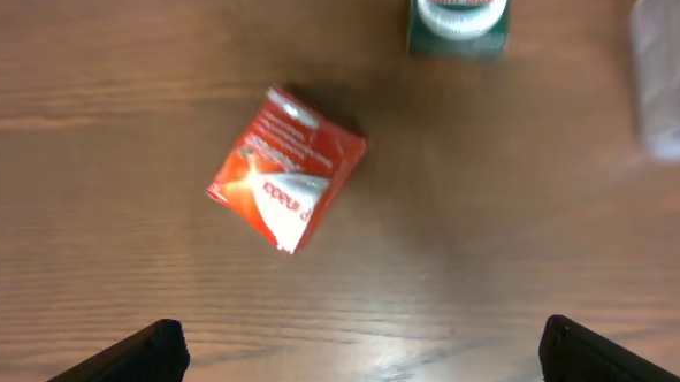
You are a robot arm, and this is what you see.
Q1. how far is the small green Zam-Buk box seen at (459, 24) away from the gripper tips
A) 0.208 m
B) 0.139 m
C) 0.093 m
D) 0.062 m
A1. A

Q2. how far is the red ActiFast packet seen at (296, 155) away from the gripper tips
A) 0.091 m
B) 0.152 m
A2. B

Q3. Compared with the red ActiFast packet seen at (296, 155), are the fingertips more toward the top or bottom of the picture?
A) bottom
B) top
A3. A

